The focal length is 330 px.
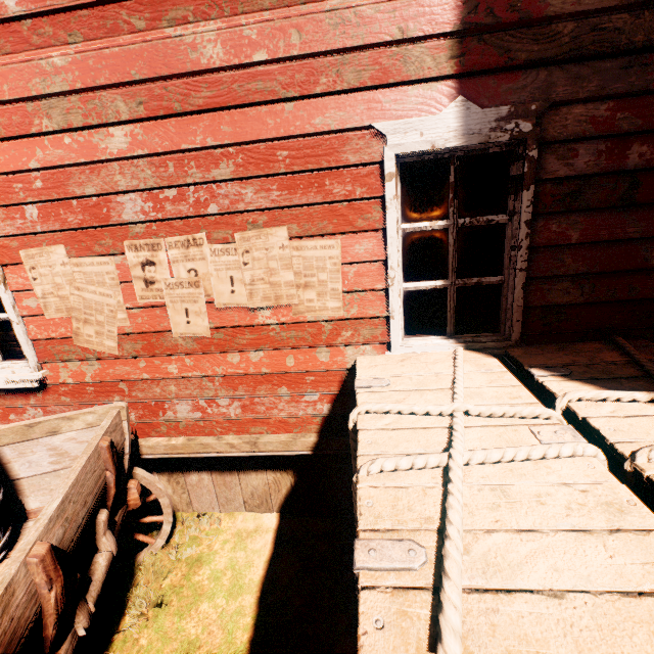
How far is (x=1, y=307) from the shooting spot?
10.5 feet

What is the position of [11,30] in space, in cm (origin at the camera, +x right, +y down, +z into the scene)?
(-204, -192, 212)

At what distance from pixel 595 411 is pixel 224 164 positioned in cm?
263

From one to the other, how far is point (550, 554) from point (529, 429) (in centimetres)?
64

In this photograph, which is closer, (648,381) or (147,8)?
(648,381)

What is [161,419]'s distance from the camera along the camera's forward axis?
297 cm

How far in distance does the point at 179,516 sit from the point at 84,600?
1.77 metres

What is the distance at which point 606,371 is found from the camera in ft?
6.46

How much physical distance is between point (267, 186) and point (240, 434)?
2.10 m

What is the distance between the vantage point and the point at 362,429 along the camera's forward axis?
1653 mm

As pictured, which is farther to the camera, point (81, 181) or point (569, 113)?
point (81, 181)

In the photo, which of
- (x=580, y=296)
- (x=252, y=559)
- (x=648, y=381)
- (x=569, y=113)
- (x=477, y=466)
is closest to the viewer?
(x=477, y=466)

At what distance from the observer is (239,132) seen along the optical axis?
7.16 ft

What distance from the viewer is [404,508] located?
3.87ft

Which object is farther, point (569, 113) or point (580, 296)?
point (580, 296)

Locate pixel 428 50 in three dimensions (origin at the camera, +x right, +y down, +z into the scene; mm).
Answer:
(612, -1663, 1968)

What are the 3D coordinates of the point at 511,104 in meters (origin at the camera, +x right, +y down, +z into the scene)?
(1.13, -1.36, 2.01)

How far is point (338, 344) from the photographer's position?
260 cm

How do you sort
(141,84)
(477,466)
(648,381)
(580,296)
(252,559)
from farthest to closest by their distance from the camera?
1. (252,559)
2. (580,296)
3. (141,84)
4. (648,381)
5. (477,466)

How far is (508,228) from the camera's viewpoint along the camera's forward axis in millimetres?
2271

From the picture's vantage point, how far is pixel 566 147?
2.07 meters

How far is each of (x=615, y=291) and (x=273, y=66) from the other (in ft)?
9.06

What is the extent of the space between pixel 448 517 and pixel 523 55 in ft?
8.22
